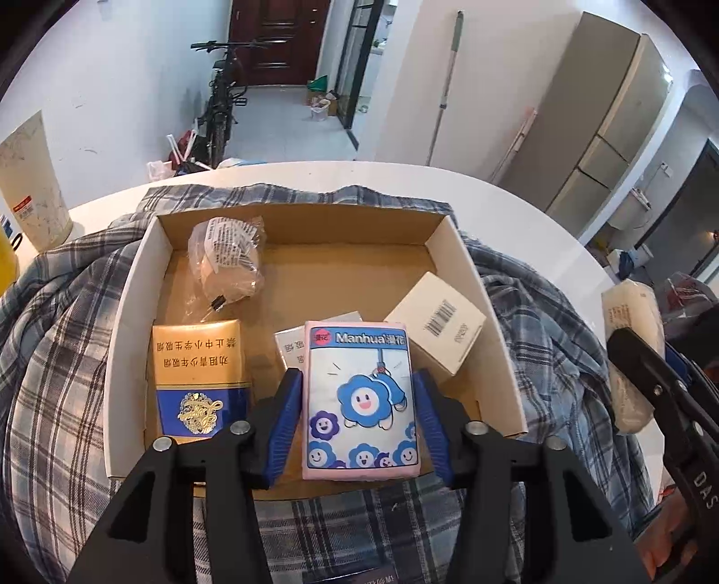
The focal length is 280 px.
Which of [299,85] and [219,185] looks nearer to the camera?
[219,185]

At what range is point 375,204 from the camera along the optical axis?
28.4 cm

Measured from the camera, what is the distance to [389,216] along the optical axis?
0.699 ft

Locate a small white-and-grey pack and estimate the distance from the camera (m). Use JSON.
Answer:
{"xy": [292, 346], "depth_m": 0.152}

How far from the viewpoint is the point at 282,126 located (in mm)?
1961

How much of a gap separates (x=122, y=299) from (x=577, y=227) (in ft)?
7.190

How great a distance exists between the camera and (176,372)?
0.114 meters

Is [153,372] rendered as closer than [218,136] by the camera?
Yes

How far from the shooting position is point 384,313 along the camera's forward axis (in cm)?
20.2

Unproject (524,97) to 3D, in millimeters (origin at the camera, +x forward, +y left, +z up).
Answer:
(1054, -966, 1206)

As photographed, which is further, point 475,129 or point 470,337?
point 475,129

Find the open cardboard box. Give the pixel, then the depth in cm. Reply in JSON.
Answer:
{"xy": [130, 324], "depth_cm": 12.6}

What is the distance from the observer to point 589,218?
1349mm

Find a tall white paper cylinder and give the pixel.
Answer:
(32, 184)

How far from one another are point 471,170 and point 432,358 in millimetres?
1737

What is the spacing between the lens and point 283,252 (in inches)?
8.33

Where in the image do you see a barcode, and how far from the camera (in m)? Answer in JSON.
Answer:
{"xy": [436, 328], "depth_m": 0.153}

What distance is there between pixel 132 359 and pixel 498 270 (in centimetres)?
30.4

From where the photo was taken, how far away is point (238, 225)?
0.514 feet

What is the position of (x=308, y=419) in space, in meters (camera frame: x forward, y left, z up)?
(0.104, 0.021, -0.047)

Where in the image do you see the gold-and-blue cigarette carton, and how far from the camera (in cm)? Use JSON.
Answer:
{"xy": [198, 373], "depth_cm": 11.6}

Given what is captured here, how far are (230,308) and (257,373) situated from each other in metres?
0.051
